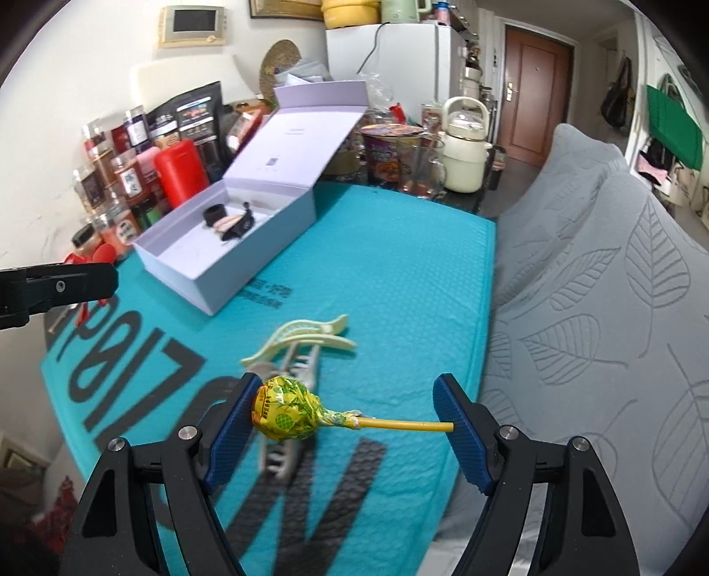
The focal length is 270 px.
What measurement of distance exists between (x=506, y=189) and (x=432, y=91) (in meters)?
1.783

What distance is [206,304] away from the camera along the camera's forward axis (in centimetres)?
28.5

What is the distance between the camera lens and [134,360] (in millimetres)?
256

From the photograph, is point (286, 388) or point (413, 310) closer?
point (286, 388)

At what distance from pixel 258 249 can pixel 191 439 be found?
296mm

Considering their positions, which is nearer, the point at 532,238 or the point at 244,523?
the point at 244,523

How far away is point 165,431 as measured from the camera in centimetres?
20.1

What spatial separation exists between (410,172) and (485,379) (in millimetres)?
358

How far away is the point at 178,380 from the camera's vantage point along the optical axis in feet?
0.788

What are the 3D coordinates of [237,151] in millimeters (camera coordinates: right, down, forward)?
(-255, -347, 521)

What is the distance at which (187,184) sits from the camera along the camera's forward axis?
1.526ft

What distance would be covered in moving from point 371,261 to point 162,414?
0.302 metres

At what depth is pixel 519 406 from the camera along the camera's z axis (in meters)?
0.265

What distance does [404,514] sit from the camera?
0.504 ft

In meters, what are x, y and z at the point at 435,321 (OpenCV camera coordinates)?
(0.090, 0.020, 0.271)

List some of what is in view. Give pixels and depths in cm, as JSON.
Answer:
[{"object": "instant noodle cup", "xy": [390, 150], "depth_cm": 46.5}, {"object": "cream kettle", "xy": [465, 146], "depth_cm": 40.5}]

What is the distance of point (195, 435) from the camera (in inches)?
2.63

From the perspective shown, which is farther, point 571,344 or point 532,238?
point 532,238
